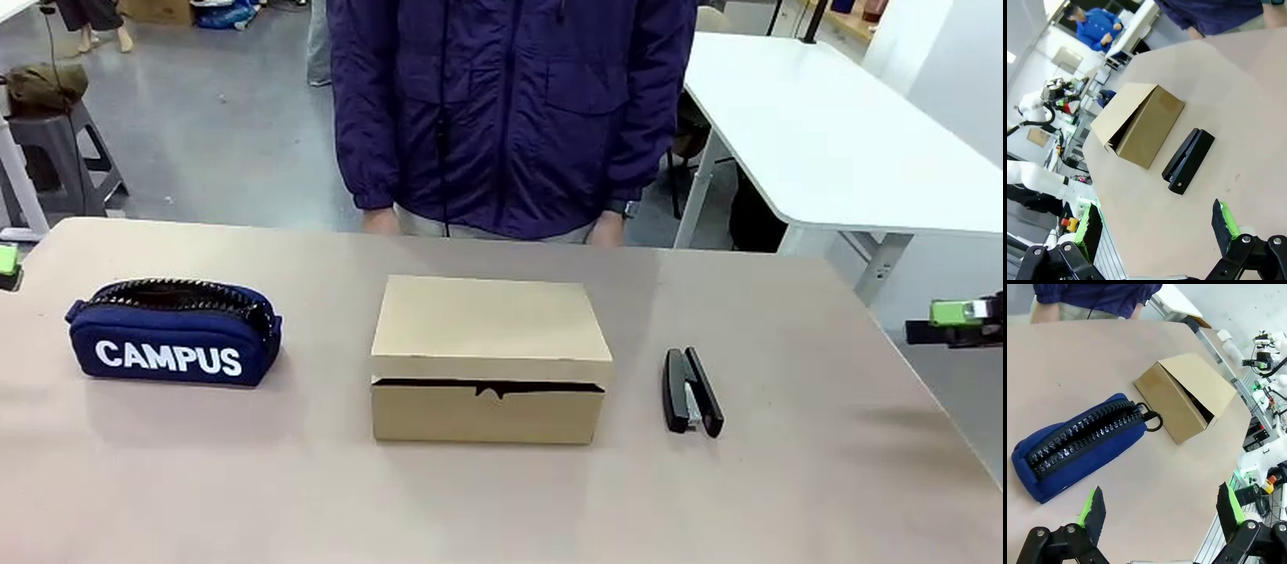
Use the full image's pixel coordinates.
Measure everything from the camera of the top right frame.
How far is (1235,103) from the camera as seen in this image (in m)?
0.36

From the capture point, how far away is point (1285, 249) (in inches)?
3.05

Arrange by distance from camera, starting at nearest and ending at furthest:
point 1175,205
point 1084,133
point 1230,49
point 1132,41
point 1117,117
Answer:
point 1175,205 < point 1230,49 < point 1117,117 < point 1132,41 < point 1084,133

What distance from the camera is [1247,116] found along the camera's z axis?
1.077 feet

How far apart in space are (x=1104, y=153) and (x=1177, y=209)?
49.8 cm

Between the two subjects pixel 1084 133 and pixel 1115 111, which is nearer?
pixel 1115 111

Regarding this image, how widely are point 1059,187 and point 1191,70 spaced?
75.3cm

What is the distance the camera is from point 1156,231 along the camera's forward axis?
38.4 centimetres

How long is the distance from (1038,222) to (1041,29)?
4900mm

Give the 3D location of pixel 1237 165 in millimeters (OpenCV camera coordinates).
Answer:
(138, 39, 304)

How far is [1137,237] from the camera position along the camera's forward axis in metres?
0.42

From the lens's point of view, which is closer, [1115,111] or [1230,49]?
[1230,49]

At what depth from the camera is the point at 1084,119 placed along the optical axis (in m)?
2.45

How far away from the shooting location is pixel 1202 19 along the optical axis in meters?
0.57

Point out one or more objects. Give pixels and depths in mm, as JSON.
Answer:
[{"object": "black stapler", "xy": [1187, 159], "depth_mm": 360}, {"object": "box", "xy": [1137, 124], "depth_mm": 470}]

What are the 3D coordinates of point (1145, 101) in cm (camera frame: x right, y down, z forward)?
(-0.3, -8.6, 47.3)

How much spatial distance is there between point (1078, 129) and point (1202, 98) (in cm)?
211.5

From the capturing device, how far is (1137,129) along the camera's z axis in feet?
1.55
